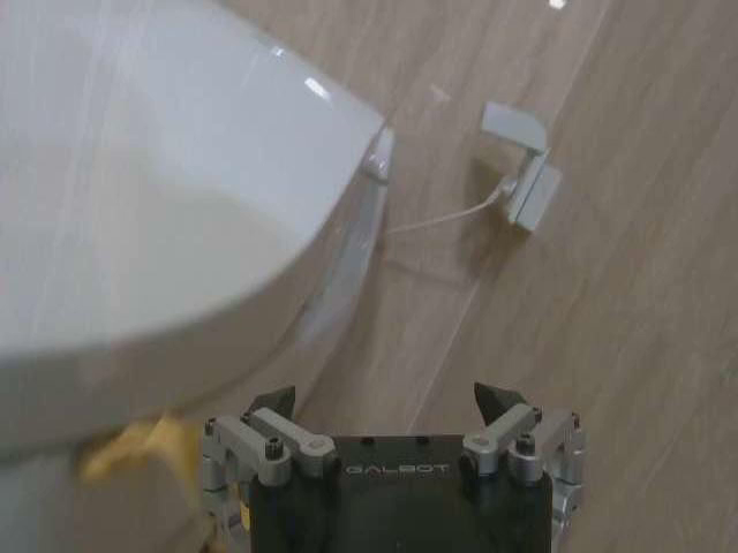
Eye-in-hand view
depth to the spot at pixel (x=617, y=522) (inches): 13
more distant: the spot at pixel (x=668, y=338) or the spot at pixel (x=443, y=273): spot at pixel (x=443, y=273)
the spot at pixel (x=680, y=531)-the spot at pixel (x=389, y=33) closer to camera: spot at pixel (x=680, y=531)
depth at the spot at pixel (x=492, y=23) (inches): 28
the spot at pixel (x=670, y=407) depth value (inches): 13
